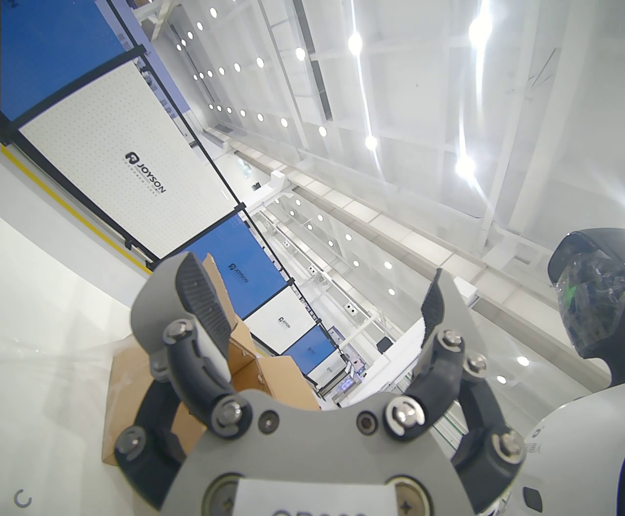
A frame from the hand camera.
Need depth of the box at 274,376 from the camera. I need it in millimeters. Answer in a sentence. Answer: In camera coordinates, the box at 274,376 has a depth of 630 millimeters.
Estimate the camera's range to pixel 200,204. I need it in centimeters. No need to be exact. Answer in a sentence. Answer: Looking through the camera, pixel 200,204 is about 236 centimeters away.
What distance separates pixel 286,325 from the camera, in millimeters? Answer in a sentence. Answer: From the viewpoint of this photo, pixel 286,325 is 4205 millimeters away.
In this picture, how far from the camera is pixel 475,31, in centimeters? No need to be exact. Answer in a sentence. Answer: Relative to the camera, pixel 475,31 sits at a depth of 347 centimeters.
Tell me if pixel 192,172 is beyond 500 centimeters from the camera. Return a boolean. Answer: false
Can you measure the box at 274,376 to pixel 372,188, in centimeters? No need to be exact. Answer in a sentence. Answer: Going straight from the box at 274,376 to pixel 372,188 covers 790 centimeters.
